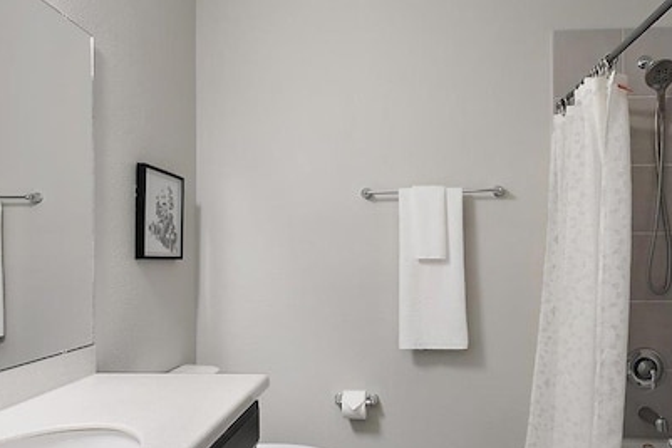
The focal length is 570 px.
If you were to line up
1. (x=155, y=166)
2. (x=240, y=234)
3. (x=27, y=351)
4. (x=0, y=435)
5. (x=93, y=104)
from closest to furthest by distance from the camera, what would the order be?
(x=0, y=435)
(x=27, y=351)
(x=93, y=104)
(x=155, y=166)
(x=240, y=234)

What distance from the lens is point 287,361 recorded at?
2561 millimetres

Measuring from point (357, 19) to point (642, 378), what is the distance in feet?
6.46

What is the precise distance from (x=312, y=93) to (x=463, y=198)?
0.82 m

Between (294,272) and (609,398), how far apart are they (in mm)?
1397

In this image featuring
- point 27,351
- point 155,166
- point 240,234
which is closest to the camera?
point 27,351

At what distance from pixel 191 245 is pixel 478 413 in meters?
1.47

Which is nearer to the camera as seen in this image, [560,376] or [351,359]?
[560,376]

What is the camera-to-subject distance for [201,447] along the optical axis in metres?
1.12

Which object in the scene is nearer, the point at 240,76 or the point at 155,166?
the point at 155,166

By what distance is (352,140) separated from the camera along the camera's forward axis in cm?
255

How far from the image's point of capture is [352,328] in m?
2.53

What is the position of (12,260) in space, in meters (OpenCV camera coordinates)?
(-0.76, 0.09, 1.38)

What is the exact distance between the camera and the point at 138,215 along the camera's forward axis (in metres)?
2.03

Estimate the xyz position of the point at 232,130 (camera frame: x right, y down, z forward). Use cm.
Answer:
(-47, -43, 263)

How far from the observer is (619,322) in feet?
5.44

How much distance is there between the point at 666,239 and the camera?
91.1 inches

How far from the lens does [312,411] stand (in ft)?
8.30

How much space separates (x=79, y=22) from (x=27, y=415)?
1103 millimetres

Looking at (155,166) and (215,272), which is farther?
(215,272)

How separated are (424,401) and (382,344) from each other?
0.31 m

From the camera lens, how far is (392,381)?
2495 mm

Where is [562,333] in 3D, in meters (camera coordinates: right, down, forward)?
(0.81, 0.39, 1.97)
